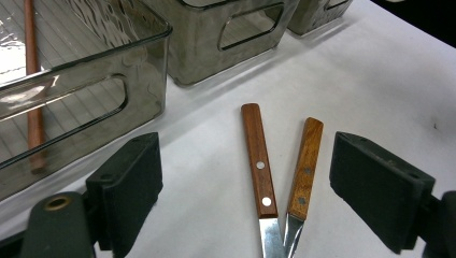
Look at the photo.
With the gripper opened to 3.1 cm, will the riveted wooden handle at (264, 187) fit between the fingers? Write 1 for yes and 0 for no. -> 1
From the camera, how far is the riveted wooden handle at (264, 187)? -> 0.163 m or so.
